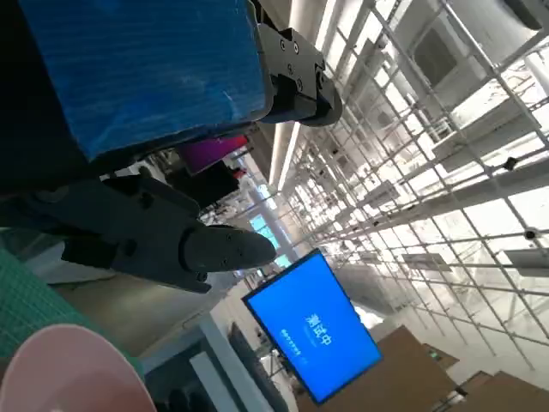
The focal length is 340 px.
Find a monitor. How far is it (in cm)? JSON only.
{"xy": [304, 309], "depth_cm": 114.5}
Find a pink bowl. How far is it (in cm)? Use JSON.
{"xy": [65, 369], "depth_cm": 32.9}
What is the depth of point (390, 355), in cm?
315.3
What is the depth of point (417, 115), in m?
3.64
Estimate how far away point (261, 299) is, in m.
1.12
